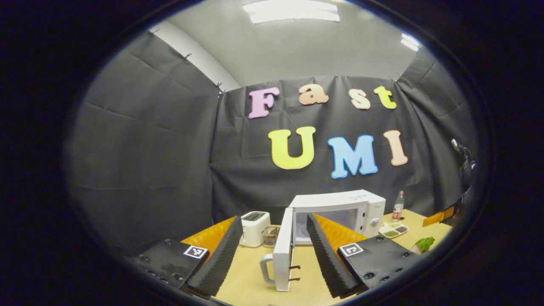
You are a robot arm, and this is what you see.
Tell me the distance between the camera and the spot at (x=314, y=64).
1.953 m
Depth to the spot at (x=284, y=121), please.
1.048 m
When you look at this picture and think about how far things are from the camera, which would you say is nearer, the spot at (x=177, y=96) or the spot at (x=212, y=216)?
the spot at (x=177, y=96)
I'd like the distance from the camera to the spot at (x=307, y=113).
1.020 m
I want to know how far the spot at (x=365, y=91) is from the camera.
0.930 m
I want to know how far the spot at (x=259, y=177) is from the camera.
0.965 m
